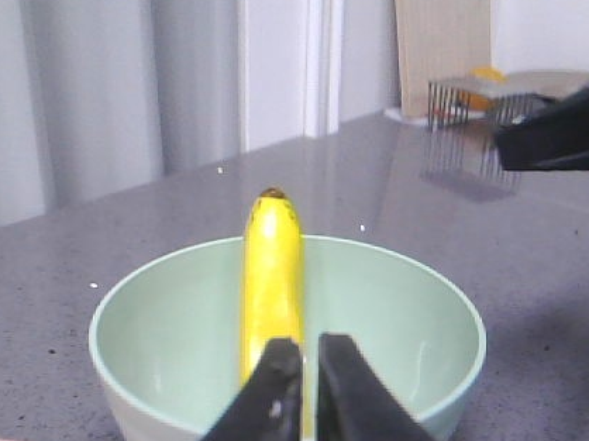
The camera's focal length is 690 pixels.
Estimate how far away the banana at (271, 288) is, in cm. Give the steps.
Real size ~ 3.7 cm
Edge pixels: (241, 288), (303, 288)
Apparent size = 303 - 241 = 62 px
Depth = focal length * real size / apparent size = 690 * 3.7 / 62 = 41.2 cm
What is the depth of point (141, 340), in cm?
38.4
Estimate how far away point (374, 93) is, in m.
1.06
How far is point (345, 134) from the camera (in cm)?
100.7
